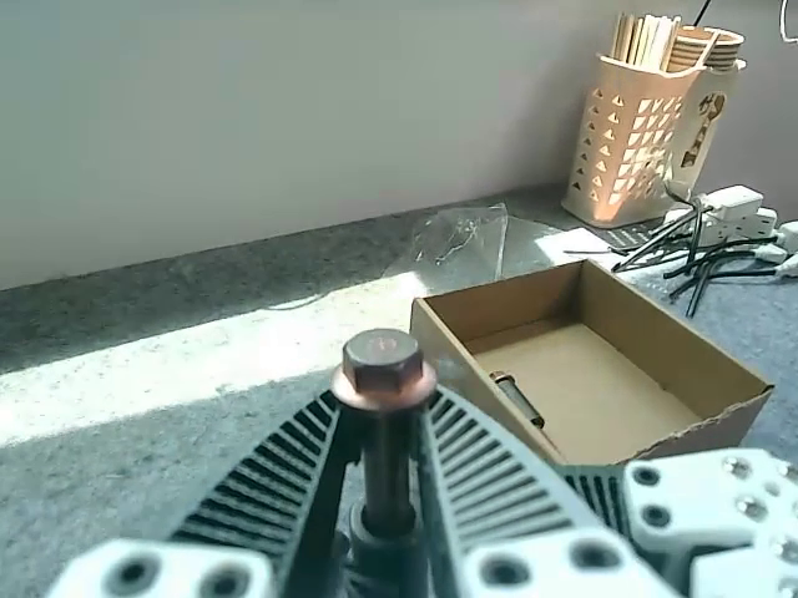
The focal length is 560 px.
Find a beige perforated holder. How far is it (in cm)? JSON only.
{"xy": [632, 106], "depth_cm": 54.3}
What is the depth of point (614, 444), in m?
0.34
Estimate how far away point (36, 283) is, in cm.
43.7
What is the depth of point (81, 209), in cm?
42.9
